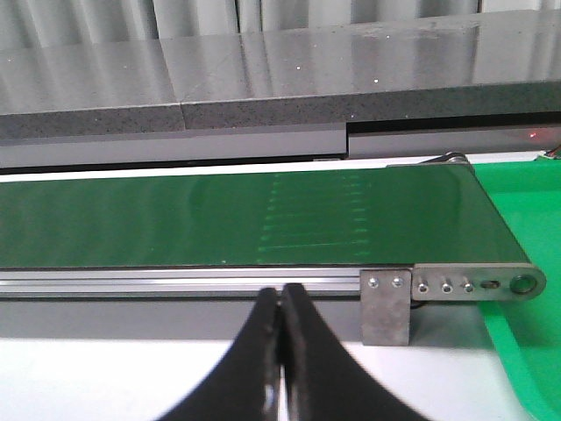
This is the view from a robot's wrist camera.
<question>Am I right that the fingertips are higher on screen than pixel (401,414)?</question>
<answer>yes</answer>
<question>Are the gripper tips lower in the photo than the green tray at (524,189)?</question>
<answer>yes</answer>
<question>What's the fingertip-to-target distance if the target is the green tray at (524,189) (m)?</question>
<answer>around 0.435 m</answer>
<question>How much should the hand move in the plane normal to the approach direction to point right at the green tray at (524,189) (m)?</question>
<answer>0.263 m right, 0.080 m down</answer>
